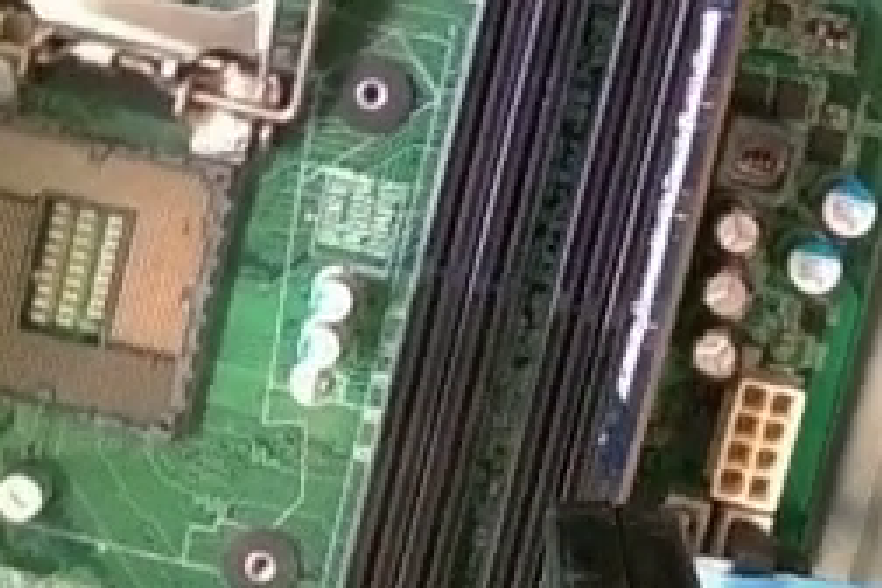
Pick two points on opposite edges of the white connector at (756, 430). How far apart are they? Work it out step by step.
True size ≈ 1.9 cm
Endpoints: (738, 506), (769, 380)
Size in the image = √((769 − 738)² + (506 − 380)²) = 130 px
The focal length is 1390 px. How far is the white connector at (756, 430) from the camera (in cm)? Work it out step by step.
Depth = focal length × true size ÷ size in the image = 1390 × 1.9 ÷ 130 = 20.3 cm
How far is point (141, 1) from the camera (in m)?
0.202
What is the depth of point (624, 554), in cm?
14.1
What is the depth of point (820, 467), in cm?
21.8
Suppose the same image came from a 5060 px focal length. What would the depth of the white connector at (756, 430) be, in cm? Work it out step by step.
Depth = focal length × true size ÷ size in the image = 5060 × 1.9 ÷ 130 = 74.0 cm
